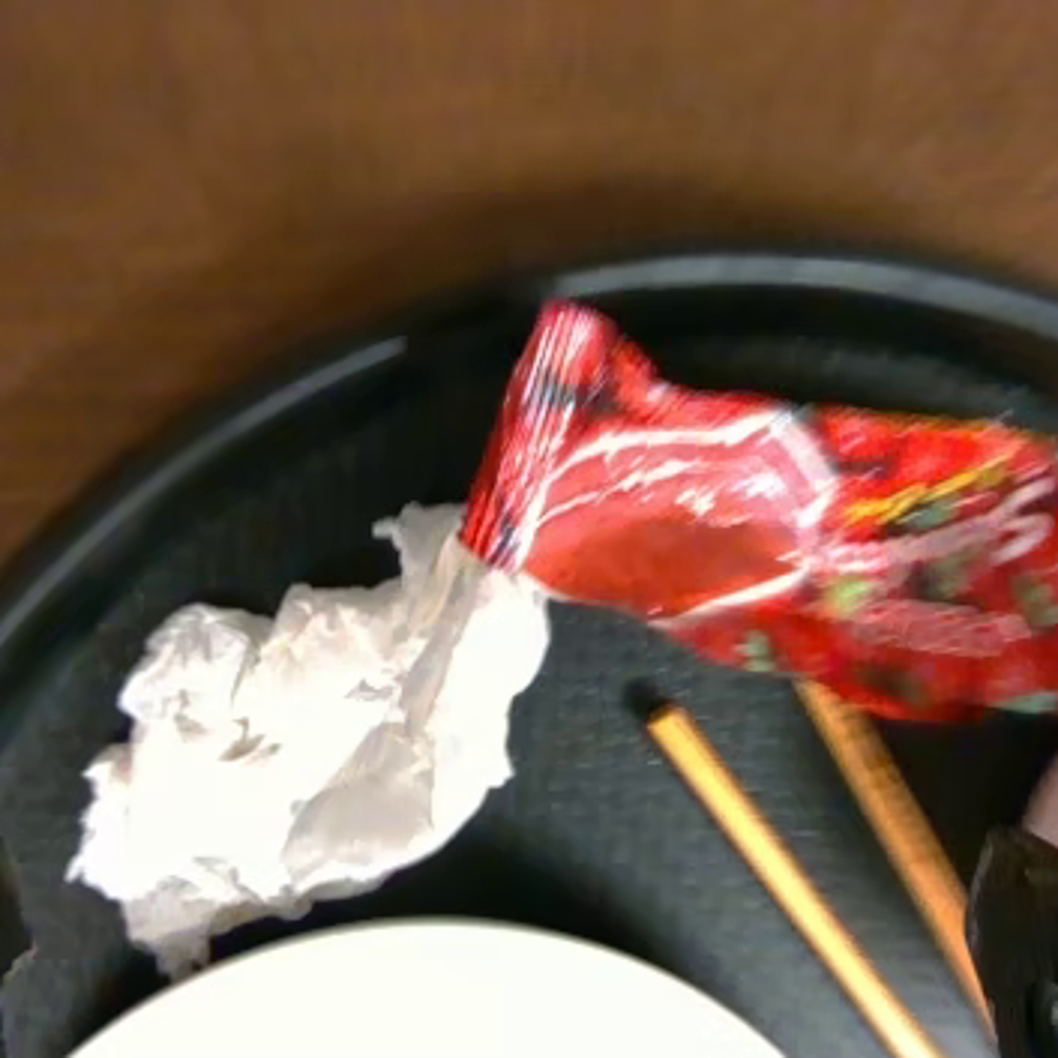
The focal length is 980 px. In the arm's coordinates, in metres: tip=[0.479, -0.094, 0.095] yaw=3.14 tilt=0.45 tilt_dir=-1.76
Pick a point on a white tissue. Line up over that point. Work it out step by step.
White tissue: pixel (307, 765)
Going straight down, the gripper lands at: (465, 733)
Error right in the picture ≈ -0.028 m
Error up in the picture ≈ -0.008 m
Picture right, in the arm's axes = (cos(yaw), sin(yaw)) = (cos(3.14), sin(3.14)) = (-1.000, 0.002)
Picture up, in the arm's axes = (-sin(yaw), cos(yaw)) = (-0.002, -1.000)
Move = error right × picture right + error up × picture up = -0.028 × (-1.000, 0.002) + (-0.008) × (-0.002, -1.000) = (0.028, 0.008) m
New position = tip + move = (0.479, -0.094) + (0.028, 0.008) = (0.507, -0.086) m
Length of the move = √(0.028² + 0.008²) = 0.029 m
Lined up to begin with (within 0.02 m)? 0.029 ≥ 0.02, so no
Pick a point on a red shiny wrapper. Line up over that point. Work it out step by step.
Red shiny wrapper: pixel (858, 549)
Going straight down, the gripper lands at: (465, 733)
Error right in the picture ≈ 0.073 m
Error up in the picture ≈ 0.031 m
Picture right, in the arm's axes = (cos(yaw), sin(yaw)) = (cos(3.14), sin(3.14)) = (-1.000, 0.002)
Picture up, in the arm's axes = (-sin(yaw), cos(yaw)) = (-0.002, -1.000)
Move = error right × picture right + error up × picture up = 0.073 × (-1.000, 0.002) + 0.031 × (-0.002, -1.000) = (-0.073, -0.031) m
New position = tip + move = (0.479, -0.094) + (-0.073, -0.031) = (0.406, -0.125) m
Length of the move = √((-0.073)² + (-0.031)²) = 0.079 m
Lined up to begin with (within 0.02 m)? 0.079 ≥ 0.02, so no
